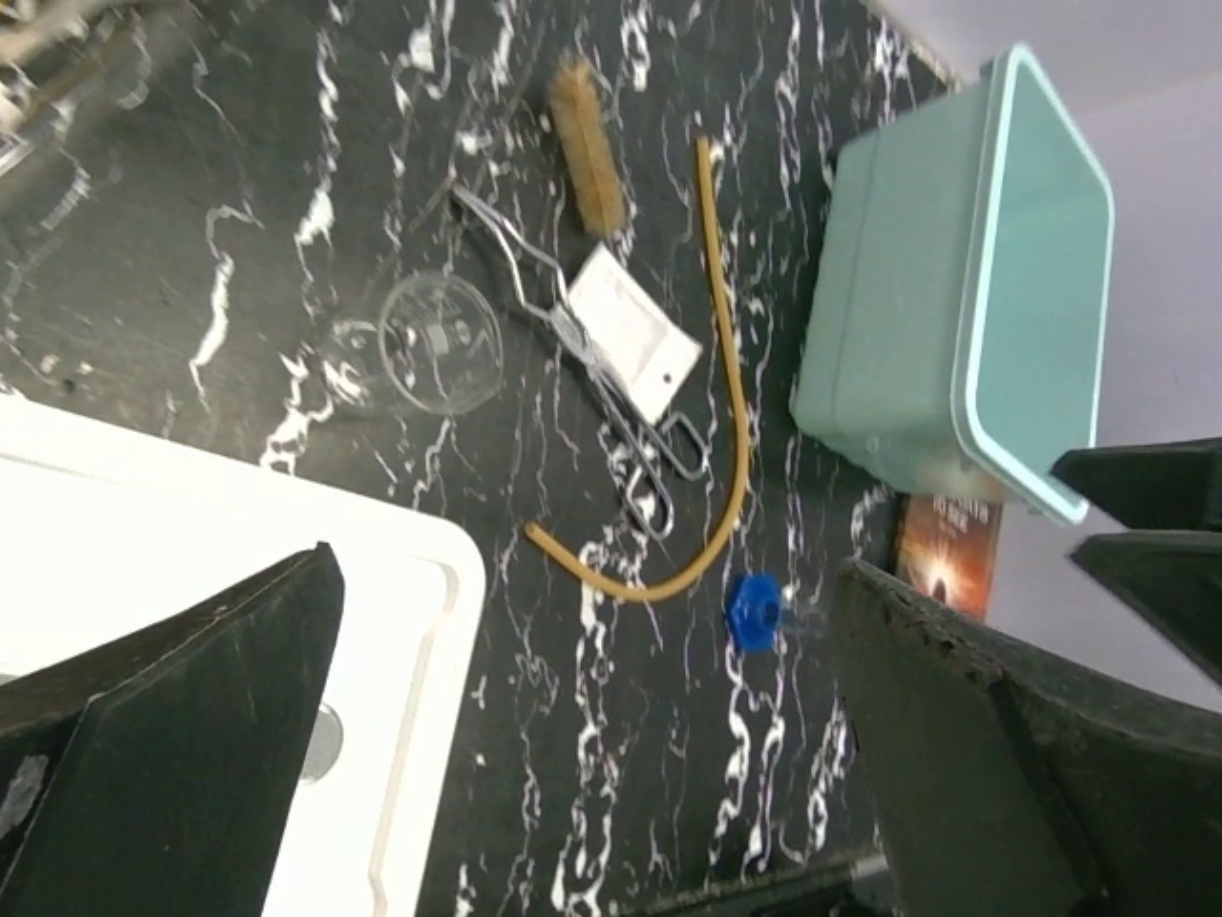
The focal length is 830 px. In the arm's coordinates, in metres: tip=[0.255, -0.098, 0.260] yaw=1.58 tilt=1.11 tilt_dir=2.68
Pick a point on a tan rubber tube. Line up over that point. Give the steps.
Tan rubber tube: pixel (636, 593)
Spot straight below the gripper: (179, 533)
Error right in the image ≈ 0.260 m
Error up in the image ≈ -0.041 m
Image right, in the arm's axes = (cos(yaw), sin(yaw)) = (cos(1.58), sin(1.58)) = (-0.009, 1.000)
Image up, in the arm's axes = (-sin(yaw), cos(yaw)) = (-1.000, -0.009)
Move = error right * image right + error up * image up = 0.260 * (-0.009, 1.000) + (-0.041) * (-1.000, -0.009) = (0.039, 0.260) m
New position = tip + move = (0.255, -0.098) + (0.039, 0.260) = (0.294, 0.162) m
Length of the move = sqrt(0.039^2 + 0.260^2) = 0.263 m
Lined up before moving (within 0.02 m)? 0.263 >= 0.02, so no
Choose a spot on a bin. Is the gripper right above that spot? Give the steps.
Bin: pixel (946, 392)
Spot straight below the gripper: (179, 533)
Error right in the image ≈ 0.389 m
Error up in the image ≈ 0.078 m
Image right, in the arm's axes = (cos(yaw), sin(yaw)) = (cos(1.58), sin(1.58)) = (-0.009, 1.000)
Image up, in the arm's axes = (-sin(yaw), cos(yaw)) = (-1.000, -0.009)
Move = error right * image right + error up * image up = 0.389 * (-0.009, 1.000) + 0.078 * (-1.000, -0.009) = (-0.082, 0.388) m
New position = tip + move = (0.255, -0.098) + (-0.082, 0.388) = (0.173, 0.290) m
Length of the move = sqrt((-0.082)^2 + 0.388^2) = 0.397 m
Lined up (within 0.02 m)? 0.397 >= 0.02, so no
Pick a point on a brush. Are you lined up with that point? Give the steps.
Brush: pixel (573, 100)
Spot straight below the gripper: (179, 533)
Error right in the image ≈ 0.189 m
Error up in the image ≈ 0.230 m
Image right, in the arm's axes = (cos(yaw), sin(yaw)) = (cos(1.58), sin(1.58)) = (-0.009, 1.000)
Image up, in the arm's axes = (-sin(yaw), cos(yaw)) = (-1.000, -0.009)
Move = error right * image right + error up * image up = 0.189 * (-0.009, 1.000) + 0.230 * (-1.000, -0.009) = (-0.232, 0.187) m
New position = tip + move = (0.255, -0.098) + (-0.232, 0.187) = (0.023, 0.089) m
Length of the move = sqrt((-0.232)^2 + 0.187^2) = 0.298 m
Lined up (within 0.02 m)? 0.298 >= 0.02, so no
